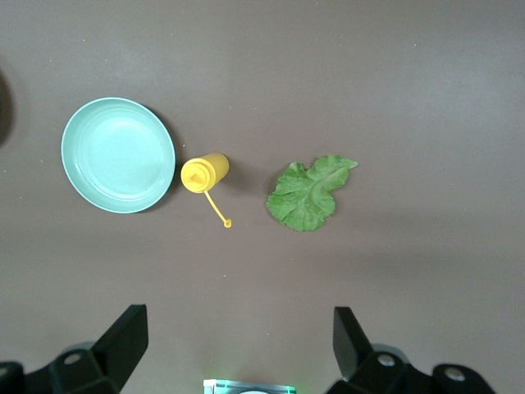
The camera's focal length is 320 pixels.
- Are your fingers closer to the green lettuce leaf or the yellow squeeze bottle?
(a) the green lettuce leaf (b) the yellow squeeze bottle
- (b) the yellow squeeze bottle
